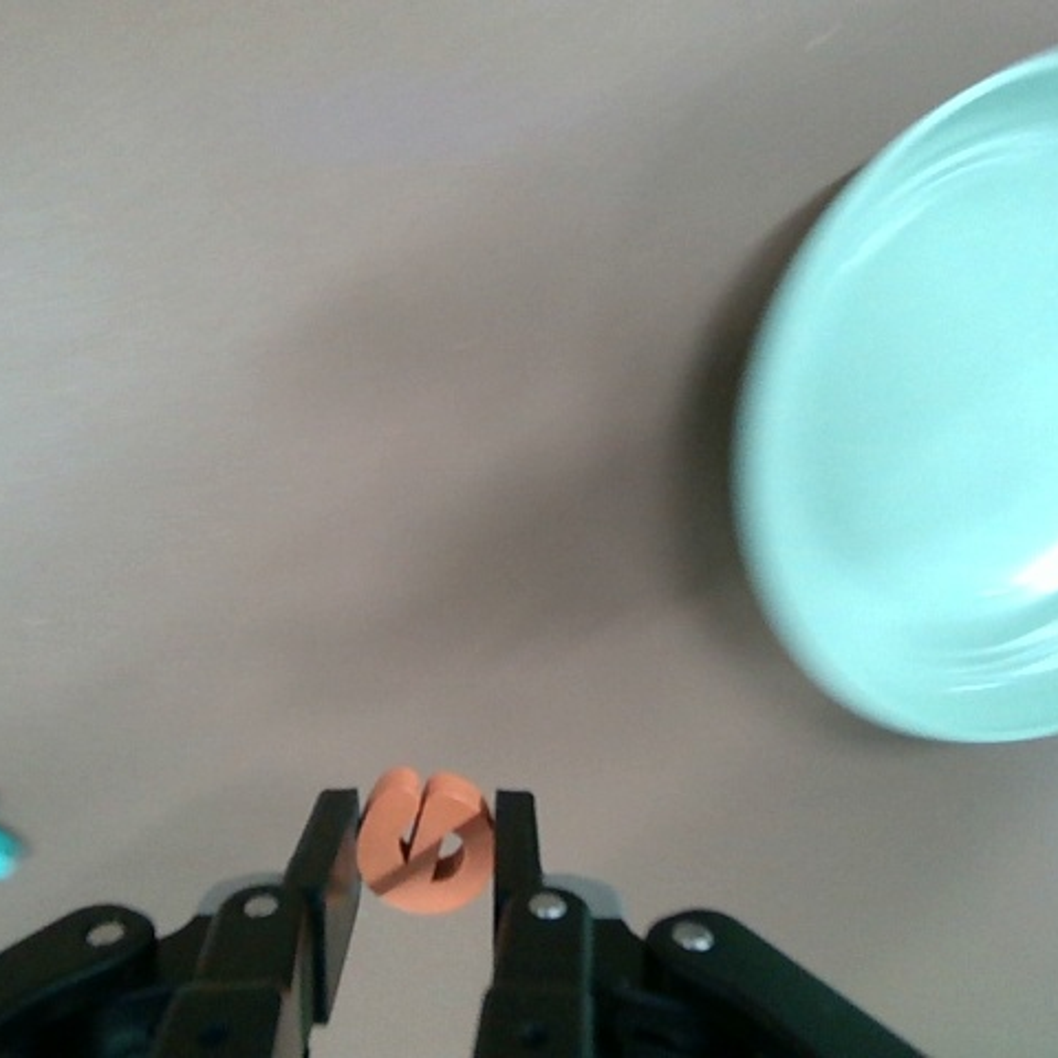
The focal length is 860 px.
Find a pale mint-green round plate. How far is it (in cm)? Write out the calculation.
Pixel: (962, 417)
Opposite edges: (959, 95), (959, 739)
Span in pixels = 739 - 95 = 644 px
True span ≈ 18.7 cm
Depth = focal length · true span / span in pixels = 860 · 18.7 / 644 = 25.0 cm
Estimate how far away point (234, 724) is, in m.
0.249
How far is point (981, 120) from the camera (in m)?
0.228
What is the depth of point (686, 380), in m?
0.246
